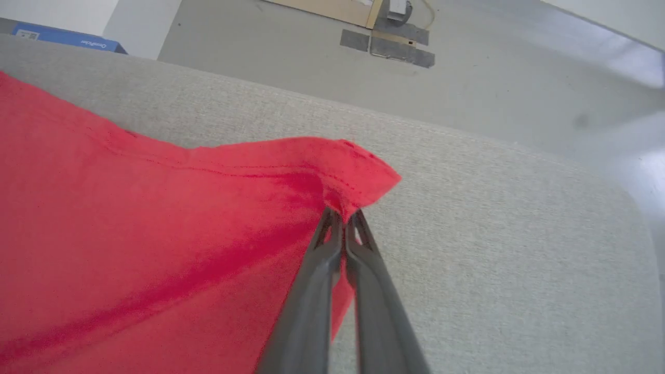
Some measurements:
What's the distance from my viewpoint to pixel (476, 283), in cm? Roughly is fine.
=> 21 cm
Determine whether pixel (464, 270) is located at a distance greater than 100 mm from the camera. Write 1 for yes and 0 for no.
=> 1
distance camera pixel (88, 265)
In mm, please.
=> 159 mm
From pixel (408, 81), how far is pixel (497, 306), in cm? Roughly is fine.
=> 60 cm
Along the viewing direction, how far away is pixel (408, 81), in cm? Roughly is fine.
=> 67 cm
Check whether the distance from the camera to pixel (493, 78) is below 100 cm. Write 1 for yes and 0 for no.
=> 1
